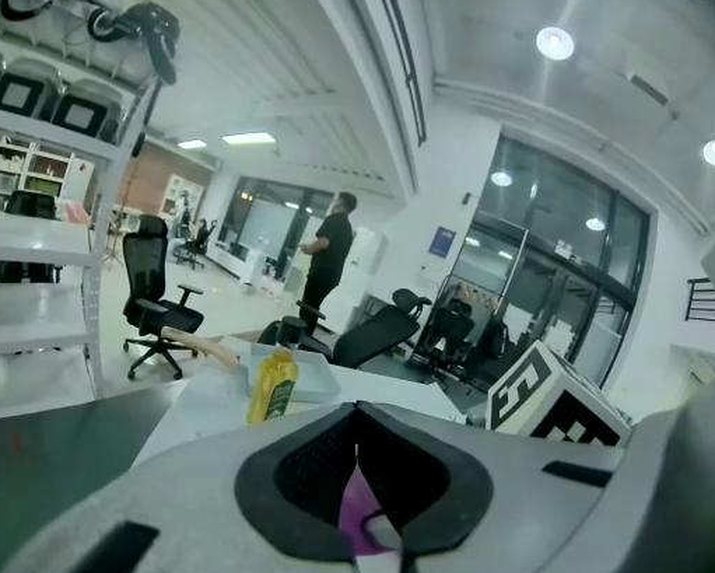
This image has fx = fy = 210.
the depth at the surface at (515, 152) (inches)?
I'd say 117.8 in.

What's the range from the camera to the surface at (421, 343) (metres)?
Roughly 3.059 m from the viewpoint.

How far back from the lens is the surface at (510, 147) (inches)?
118.9 in.

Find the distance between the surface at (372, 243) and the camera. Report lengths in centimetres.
Estimated at 311.0 cm.

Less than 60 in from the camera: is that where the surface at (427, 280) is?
Nope.

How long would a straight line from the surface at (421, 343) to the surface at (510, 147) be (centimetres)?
Just about 383.5 cm.

